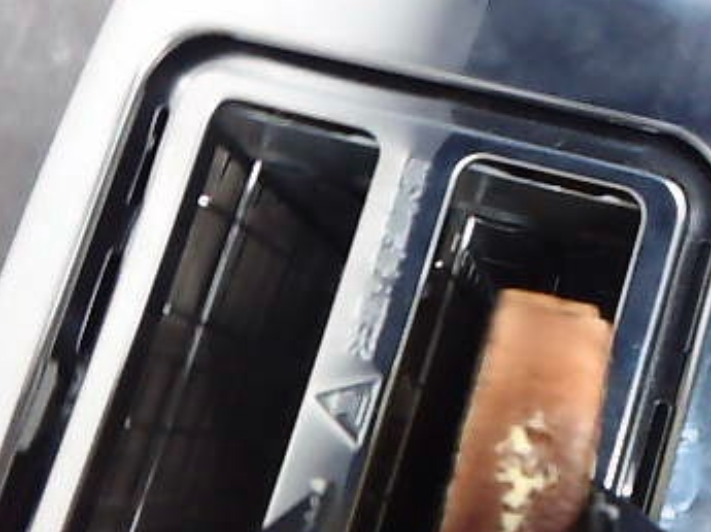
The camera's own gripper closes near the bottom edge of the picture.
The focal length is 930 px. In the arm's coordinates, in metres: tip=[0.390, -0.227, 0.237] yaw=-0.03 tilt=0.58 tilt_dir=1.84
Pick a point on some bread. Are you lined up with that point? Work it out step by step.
Bread: pixel (508, 512)
Spot straight below the gripper: (460, 514)
Offset right in the picture: about 0.008 m
Offset up in the picture: about 0.000 m
Picture right, in the arm's axes = (cos(yaw), sin(yaw)) = (cos(-0.03), sin(-0.03)) = (1.000, -0.030)
Picture up, in the arm's axes = (-sin(yaw), cos(yaw)) = (0.030, 1.000)
Move = offset right * picture right + offset up * picture up = 0.008 * (1.000, -0.030) + 0.000 * (0.030, 1.000) = (0.008, 0.000) m
Target = tip + move = (0.390, -0.227) + (0.008, 0.000) = (0.398, -0.227) m
Length of the move = sqrt(0.008^2 + 0.000^2) = 0.008 m
Lined up (within 0.02 m)? 0.008 < 0.02, so yes
